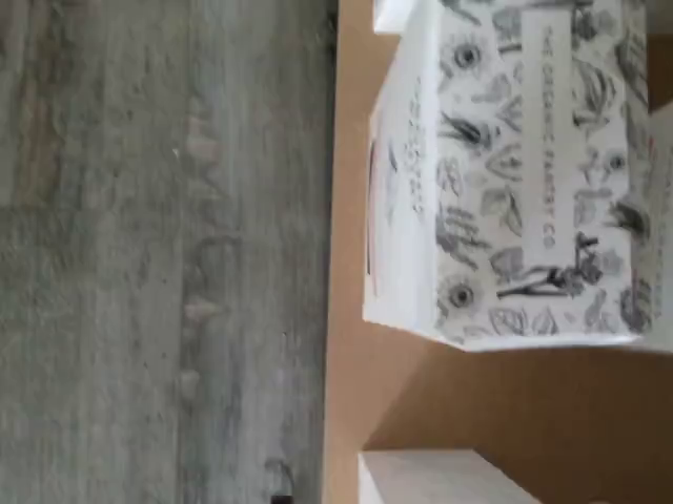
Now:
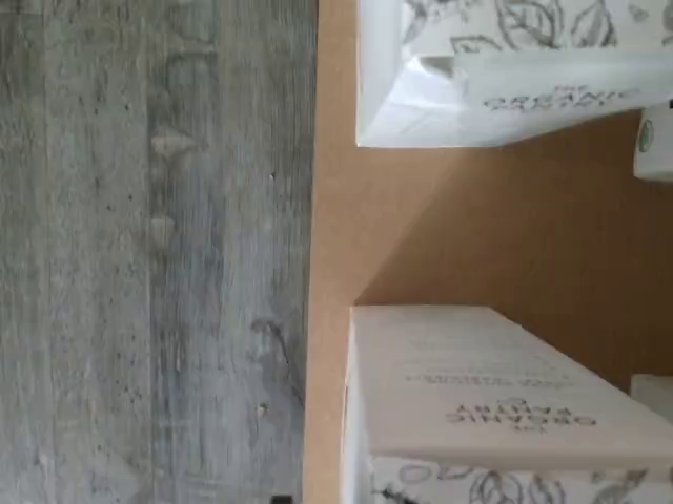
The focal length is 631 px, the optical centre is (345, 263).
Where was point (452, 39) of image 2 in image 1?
[464, 327]
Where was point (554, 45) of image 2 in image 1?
[523, 334]
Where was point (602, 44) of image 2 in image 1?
[550, 333]
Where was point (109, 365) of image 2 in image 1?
out of view
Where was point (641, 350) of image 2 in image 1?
[595, 483]
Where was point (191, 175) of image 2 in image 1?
[217, 336]
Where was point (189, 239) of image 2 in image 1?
[213, 391]
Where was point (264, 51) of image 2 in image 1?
[279, 236]
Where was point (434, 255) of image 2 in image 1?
[426, 407]
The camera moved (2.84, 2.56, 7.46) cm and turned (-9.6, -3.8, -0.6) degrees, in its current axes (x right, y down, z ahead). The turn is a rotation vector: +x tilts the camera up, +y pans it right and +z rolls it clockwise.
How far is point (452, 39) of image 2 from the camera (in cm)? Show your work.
Same point in image 1: (464, 327)
Lens distortion: small
Corrected for the turn = (464, 327) rotated by (9.6, 3.8, 0.6) degrees = (507, 223)
Shift in y = 223 - 39 = 184 px
Pixels from centre = 223 - 263 = -40 px
Depth = (focal length · move down - pixels from centre · move ahead) / shift = (631 · 2.56 - (-40) · 7.46) / 184 = (1615.36 - (-298.4)) / 184 = 1913.76 / 184 = 10.4 cm
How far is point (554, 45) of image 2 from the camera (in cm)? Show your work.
Same point in image 1: (523, 334)
Lens distortion: small
Corrected for the turn = (523, 334) rotated by (9.6, 3.8, 0.6) degrees = (568, 230)
Shift in y = 230 - 45 = 185 px
Pixels from centre = 230 - 263 = -33 px
Depth = (focal length · move down - pixels from centre · move ahead) / shift = (631 · 2.56 - (-33) · 7.46) / 185 = (1615.36 - (-246.18)) / 185 = 1861.54 / 185 = 10.1 cm
